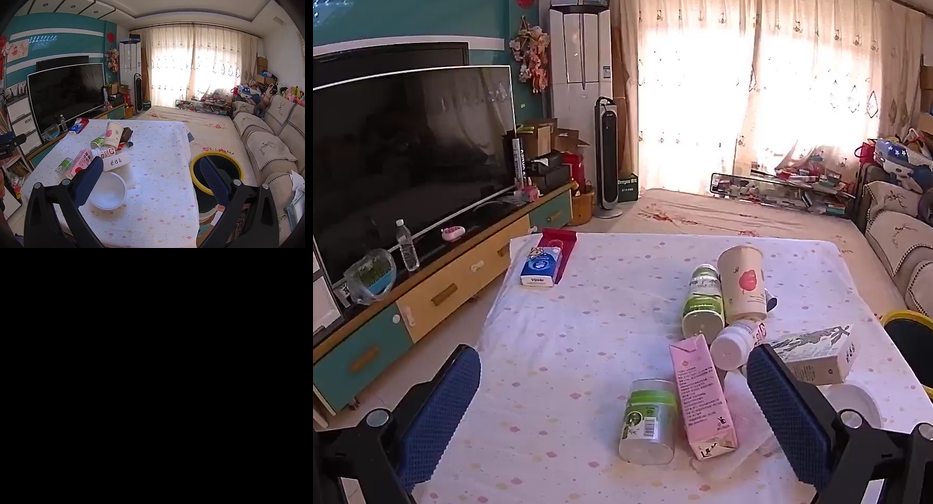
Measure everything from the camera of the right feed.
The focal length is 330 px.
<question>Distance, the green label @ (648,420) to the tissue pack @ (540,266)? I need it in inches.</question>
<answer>They're about 13.0 inches apart.</answer>
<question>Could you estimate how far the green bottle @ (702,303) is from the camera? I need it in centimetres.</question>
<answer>It's about 38.0 centimetres away.</answer>
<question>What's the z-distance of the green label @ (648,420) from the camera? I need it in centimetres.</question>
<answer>Its depth is about 25.2 centimetres.</answer>
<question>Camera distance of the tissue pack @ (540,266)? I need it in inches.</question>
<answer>I'd estimate 20.3 inches.</answer>
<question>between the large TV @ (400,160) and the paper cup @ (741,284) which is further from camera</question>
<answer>The large TV is deeper.</answer>
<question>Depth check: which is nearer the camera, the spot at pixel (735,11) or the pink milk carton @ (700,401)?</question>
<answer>Going with the pink milk carton @ (700,401).</answer>
